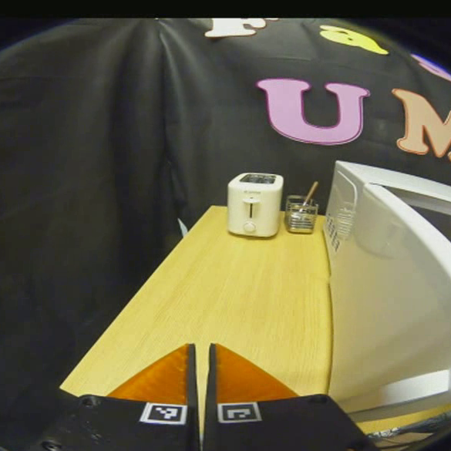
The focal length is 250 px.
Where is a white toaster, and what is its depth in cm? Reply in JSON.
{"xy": [252, 187], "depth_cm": 51.6}
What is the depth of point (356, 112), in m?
0.46
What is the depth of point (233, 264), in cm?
51.3
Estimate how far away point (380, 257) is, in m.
0.21
